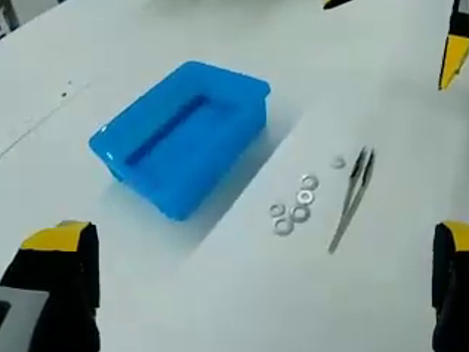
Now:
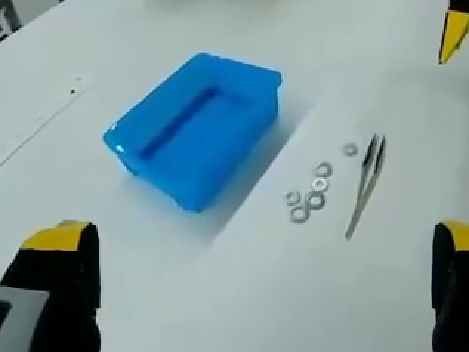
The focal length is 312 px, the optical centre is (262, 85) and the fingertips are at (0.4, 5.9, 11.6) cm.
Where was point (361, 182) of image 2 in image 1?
[348, 196]
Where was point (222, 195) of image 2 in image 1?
[206, 205]
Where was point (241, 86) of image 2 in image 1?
[230, 95]
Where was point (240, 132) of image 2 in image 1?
[227, 141]
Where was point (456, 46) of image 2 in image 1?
[456, 71]
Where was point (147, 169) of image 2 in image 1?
[132, 176]
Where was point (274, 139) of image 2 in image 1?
[261, 149]
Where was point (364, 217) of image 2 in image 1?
[349, 231]
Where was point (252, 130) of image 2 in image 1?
[239, 139]
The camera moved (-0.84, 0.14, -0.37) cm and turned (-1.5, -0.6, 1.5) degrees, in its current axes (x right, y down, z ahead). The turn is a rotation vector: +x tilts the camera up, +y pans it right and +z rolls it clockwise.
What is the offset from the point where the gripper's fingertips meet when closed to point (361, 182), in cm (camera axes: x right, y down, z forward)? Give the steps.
Match in image 1: (348, 196)
Lens distortion: too large to triangulate
Depth ≈ 27.2 cm
Right of the camera ≈ 9.3 cm
Down from the camera ≈ 9.1 cm
From the fingertips = (right, down, depth) - fingertips = (9.3, 9.1, 27.2) - (0.4, 5.9, 11.6) = (8.9, 3.2, 15.6) cm
Between the fingers? no
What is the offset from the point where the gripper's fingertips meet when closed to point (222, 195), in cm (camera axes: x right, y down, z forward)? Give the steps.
Match in image 1: (206, 205)
Lens distortion: small
With the camera's turn undone = (206, 205) rotated by (1.5, 0.6, -1.5) degrees = (213, 197)
Disparity in x = 213 - 222 = -9 px, too small to triangulate
Depth ≈ 27.9 cm
Right of the camera ≈ -3.8 cm
Down from the camera ≈ 10.4 cm
From the fingertips = (right, down, depth) - fingertips = (-3.8, 10.4, 27.9) - (0.4, 5.9, 11.6) = (-4.2, 4.5, 16.3) cm
Between the fingers? no
